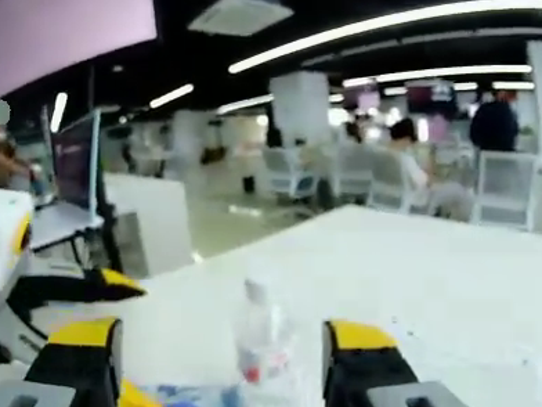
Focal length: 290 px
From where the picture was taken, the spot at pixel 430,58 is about 4.22m away.
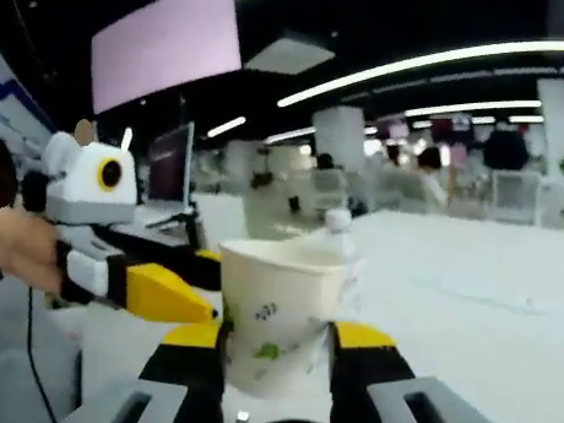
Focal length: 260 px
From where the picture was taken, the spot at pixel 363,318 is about 0.37m away.
